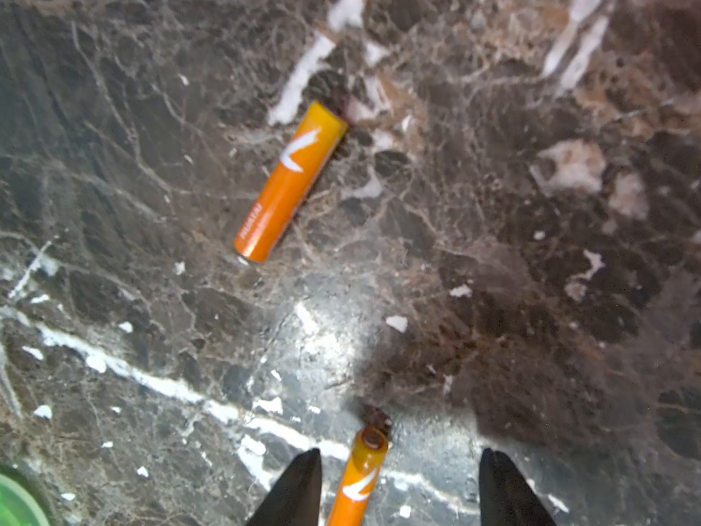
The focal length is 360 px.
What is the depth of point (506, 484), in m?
0.077
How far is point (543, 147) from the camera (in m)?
0.089
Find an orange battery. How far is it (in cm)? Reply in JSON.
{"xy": [321, 132], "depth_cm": 8.9}
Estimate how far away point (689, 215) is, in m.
0.086
